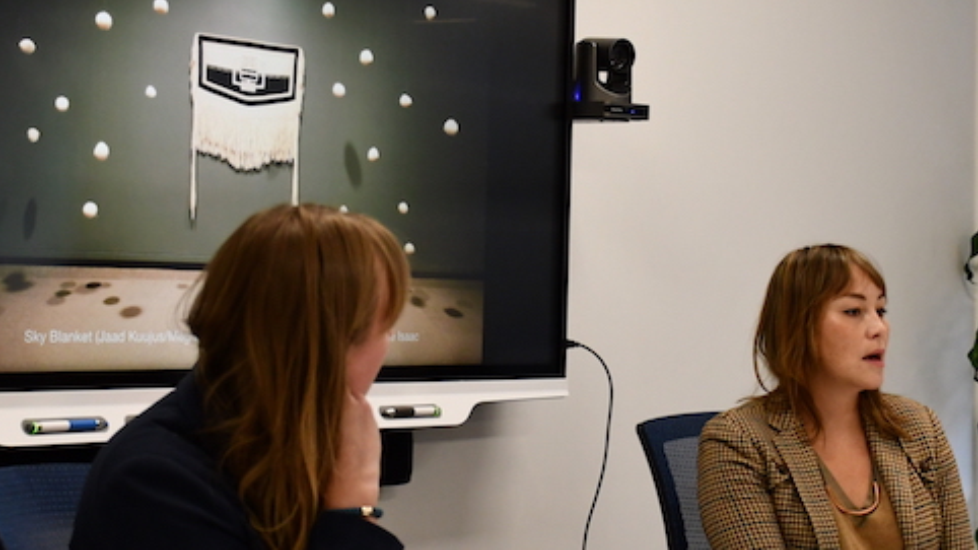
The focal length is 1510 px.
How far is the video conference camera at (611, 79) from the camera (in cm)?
377.0
